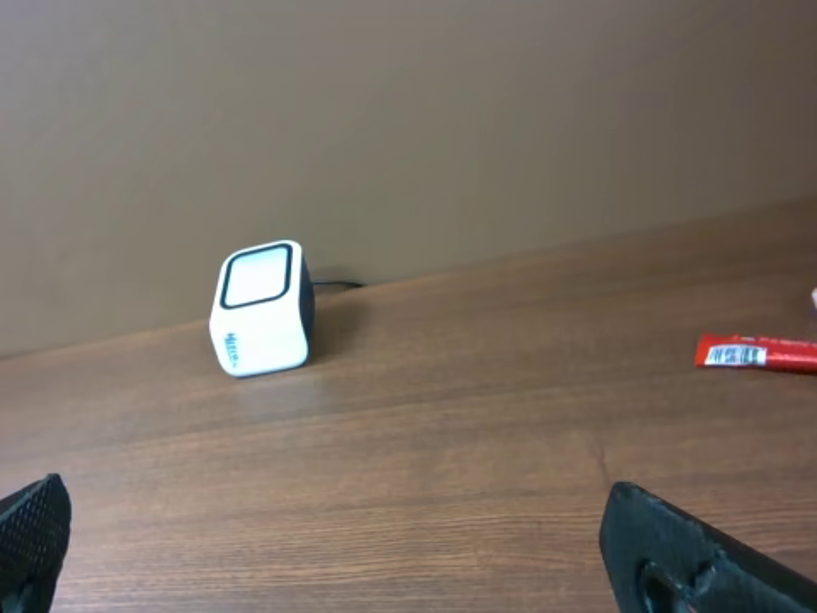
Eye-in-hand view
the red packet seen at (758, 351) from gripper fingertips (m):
0.385
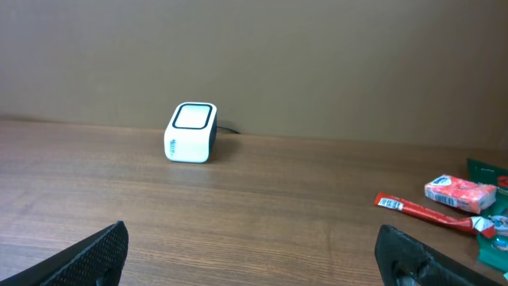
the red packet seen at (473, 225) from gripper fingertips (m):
0.391
